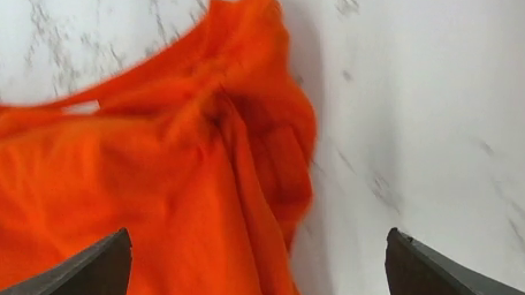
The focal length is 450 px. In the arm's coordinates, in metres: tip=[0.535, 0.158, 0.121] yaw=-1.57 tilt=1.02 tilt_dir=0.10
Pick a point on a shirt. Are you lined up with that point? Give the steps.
Shirt: at (127, 216)
Where the gripper would land, going straight down: (278, 245)
Offset right in the picture ~ -0.076 m
Offset up in the picture ~ 0.015 m
Picture right, in the arm's axes = (cos(yaw), sin(yaw)) = (cos(-1.57), sin(-1.57)) = (0.001, -1.000)
Picture up, in the arm's axes = (-sin(yaw), cos(yaw)) = (1.000, 0.001)
Move = offset right * picture right + offset up * picture up = -0.076 * (0.001, -1.000) + 0.015 * (1.000, 0.001) = (0.015, 0.076) m
Target = tip + move = (0.535, 0.158) + (0.015, 0.076) = (0.550, 0.234) m
Distance to move = sqrt(0.015**2 + 0.076**2) = 0.077 m
Lined up (within 0.02 m)? 0.077 >= 0.02, so no
